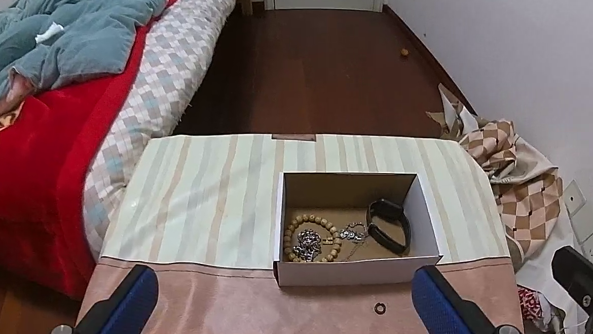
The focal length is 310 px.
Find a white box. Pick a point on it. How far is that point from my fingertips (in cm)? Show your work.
Where the fingertips would meet: pixel (283, 256), depth ≈ 13.1 cm
White box: pixel (341, 199), depth ≈ 40.1 cm
Forward = object depth - fingertip depth = 40.1 - 13.1 = 27.0 cm
Right of the fingertips ≈ 7.5 cm
Down from the fingertips ≈ -0.4 cm
Straight-line distance = √(forward² + right² + down²) = √(27.0² + 7.5² + (-0.4)²) = 28.0 cm
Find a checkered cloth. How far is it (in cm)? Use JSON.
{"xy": [180, 41], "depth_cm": 75.1}
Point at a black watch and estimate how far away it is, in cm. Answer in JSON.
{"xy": [383, 208], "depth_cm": 38.7}
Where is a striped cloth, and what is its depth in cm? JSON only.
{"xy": [200, 199], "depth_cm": 42.8}
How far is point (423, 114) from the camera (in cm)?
126.8
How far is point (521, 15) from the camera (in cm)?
72.7
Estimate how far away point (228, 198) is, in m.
0.430
